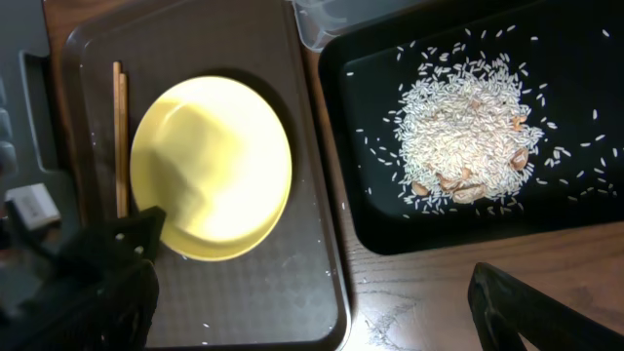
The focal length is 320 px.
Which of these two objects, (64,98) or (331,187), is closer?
(331,187)

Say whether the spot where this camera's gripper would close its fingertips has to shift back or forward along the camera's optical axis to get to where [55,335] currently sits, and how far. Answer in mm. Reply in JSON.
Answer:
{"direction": "back", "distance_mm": 35}

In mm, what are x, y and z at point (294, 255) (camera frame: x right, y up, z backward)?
(-14, -83, -320)

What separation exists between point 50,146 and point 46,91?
0.074m

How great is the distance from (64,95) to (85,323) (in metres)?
0.433

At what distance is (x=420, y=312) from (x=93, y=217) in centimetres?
39.0

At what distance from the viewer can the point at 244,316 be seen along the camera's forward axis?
339 mm

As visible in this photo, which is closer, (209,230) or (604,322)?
(604,322)

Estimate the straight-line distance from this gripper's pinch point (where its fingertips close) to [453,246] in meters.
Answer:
0.215

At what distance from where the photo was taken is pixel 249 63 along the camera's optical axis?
1.071 ft

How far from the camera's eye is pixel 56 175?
15.11 inches

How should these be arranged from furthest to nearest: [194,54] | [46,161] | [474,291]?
[46,161] → [194,54] → [474,291]

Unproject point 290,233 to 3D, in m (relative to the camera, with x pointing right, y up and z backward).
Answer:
(-0.019, -0.060, -0.320)

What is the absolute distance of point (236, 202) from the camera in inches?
13.24

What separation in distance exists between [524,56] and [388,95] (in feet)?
0.366

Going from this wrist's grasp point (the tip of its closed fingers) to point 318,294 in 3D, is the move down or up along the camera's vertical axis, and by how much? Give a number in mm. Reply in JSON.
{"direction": "down", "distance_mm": 85}

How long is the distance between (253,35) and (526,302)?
324 millimetres

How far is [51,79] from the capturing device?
0.400 metres

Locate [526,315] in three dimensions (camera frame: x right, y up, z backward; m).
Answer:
(0.049, -0.032, -0.071)

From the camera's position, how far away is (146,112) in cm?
34.6

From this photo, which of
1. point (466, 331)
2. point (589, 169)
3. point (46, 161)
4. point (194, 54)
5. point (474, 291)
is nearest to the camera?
point (474, 291)

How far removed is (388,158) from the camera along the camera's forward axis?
0.292 metres

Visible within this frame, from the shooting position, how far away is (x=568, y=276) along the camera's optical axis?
256 mm

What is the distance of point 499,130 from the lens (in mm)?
264

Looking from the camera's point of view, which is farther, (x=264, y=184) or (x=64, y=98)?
(x=64, y=98)

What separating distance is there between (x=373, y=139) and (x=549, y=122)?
141 millimetres

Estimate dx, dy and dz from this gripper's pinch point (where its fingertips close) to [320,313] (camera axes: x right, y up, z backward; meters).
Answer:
(0.011, -0.104, -0.220)
